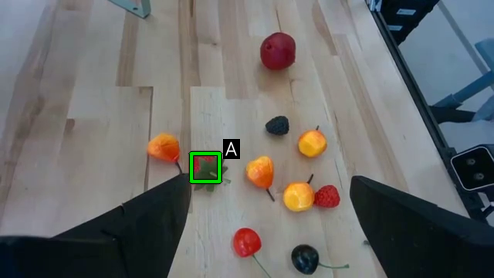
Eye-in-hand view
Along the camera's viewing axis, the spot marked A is twenty-four centimetres out.
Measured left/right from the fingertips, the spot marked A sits five centimetres left.
